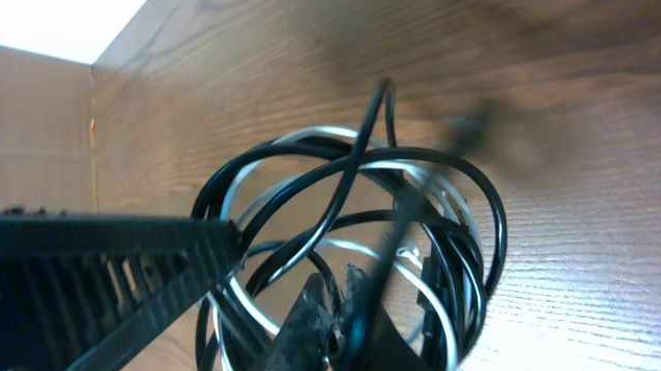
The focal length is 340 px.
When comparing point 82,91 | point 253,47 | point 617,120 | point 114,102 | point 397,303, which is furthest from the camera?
point 82,91

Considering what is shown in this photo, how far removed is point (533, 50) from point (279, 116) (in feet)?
0.79

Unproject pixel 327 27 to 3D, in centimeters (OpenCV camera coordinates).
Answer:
(-0.3, -15.1, 32.2)

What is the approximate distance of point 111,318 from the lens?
9.2cm

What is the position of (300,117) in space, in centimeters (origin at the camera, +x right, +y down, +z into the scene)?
(-3.0, -6.9, 34.6)

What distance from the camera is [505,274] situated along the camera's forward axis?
0.740 ft

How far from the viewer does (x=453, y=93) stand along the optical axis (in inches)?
9.66

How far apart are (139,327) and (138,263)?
0.70 inches

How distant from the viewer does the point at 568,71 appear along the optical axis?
201 mm

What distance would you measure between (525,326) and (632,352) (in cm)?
5.1

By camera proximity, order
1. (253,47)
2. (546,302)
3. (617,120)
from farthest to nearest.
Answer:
1. (253,47)
2. (546,302)
3. (617,120)

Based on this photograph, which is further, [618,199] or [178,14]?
[178,14]

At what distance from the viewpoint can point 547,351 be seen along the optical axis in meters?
0.21

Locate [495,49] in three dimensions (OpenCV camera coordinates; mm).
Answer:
(111, -91, 227)

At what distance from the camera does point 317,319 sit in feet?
0.23

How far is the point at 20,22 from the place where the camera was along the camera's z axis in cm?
62.2

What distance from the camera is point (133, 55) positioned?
2.076 ft

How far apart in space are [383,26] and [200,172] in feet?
1.05

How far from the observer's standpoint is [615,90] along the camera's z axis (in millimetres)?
188

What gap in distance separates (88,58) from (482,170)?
2.931ft

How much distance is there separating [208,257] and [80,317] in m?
0.04

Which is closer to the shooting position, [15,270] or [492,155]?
[15,270]

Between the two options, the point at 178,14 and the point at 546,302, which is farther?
the point at 178,14
